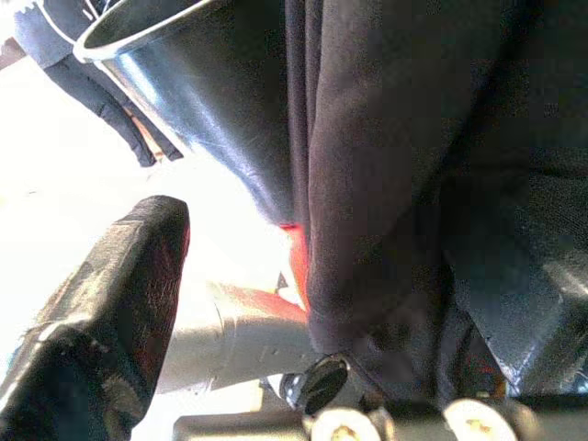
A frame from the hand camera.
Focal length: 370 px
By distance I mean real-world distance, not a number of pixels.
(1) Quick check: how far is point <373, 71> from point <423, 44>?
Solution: ~0.9 centimeters
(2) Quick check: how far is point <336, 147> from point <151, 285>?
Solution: ~4.4 centimeters
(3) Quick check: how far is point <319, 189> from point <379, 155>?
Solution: ~1.5 centimeters
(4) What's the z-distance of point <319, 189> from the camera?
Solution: ~7.9 centimeters
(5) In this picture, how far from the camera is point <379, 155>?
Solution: ~7.2 centimeters
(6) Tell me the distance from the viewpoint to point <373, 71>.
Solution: ~6.3 centimeters
